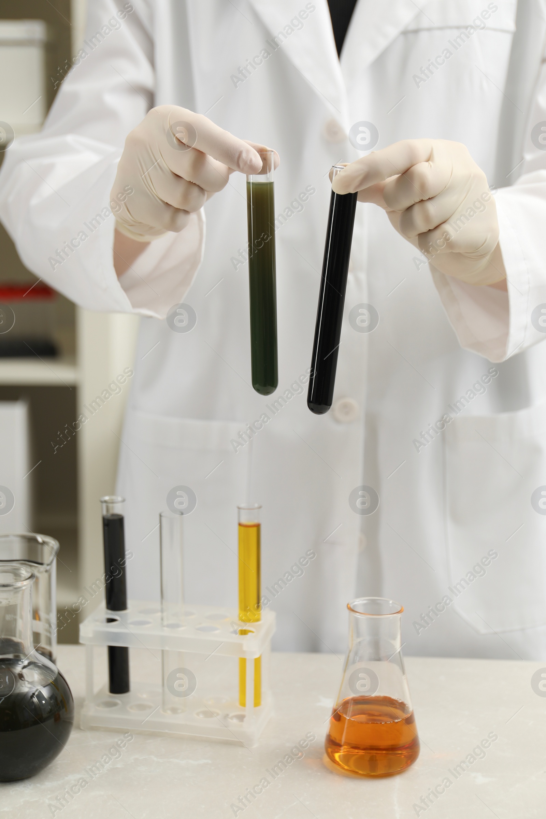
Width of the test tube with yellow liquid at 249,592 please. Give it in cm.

1.3 centimetres.

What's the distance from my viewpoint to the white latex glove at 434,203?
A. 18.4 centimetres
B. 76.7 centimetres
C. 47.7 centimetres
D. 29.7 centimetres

B. 76.7 centimetres

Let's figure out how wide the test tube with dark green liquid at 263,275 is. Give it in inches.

0.6 inches.

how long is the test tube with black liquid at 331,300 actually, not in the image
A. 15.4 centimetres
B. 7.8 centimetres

A. 15.4 centimetres

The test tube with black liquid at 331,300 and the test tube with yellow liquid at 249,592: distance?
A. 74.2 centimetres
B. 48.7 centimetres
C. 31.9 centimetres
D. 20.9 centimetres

D. 20.9 centimetres

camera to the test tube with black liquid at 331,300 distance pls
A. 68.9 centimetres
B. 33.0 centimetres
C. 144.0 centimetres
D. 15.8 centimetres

A. 68.9 centimetres

